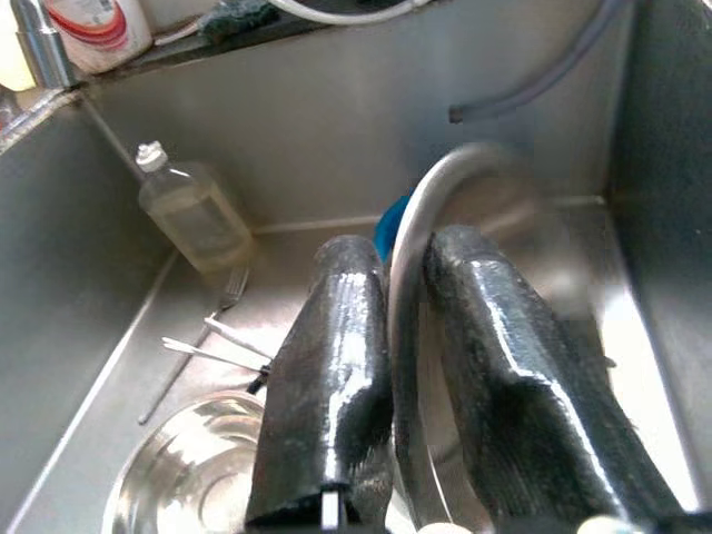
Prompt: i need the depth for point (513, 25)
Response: The depth is 32.6 cm.

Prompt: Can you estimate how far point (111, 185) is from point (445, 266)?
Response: Around 50.4 cm.

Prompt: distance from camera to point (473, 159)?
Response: 13.3 cm or so.

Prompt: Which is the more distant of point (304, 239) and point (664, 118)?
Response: Point (304, 239), it's more distant.

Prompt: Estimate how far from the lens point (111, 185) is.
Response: It's about 48.7 cm away.

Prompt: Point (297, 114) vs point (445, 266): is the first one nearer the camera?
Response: no

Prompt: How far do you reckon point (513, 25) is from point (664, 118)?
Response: 13.0 cm or so.

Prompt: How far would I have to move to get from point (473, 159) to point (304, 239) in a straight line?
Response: About 38.9 cm, straight-line.

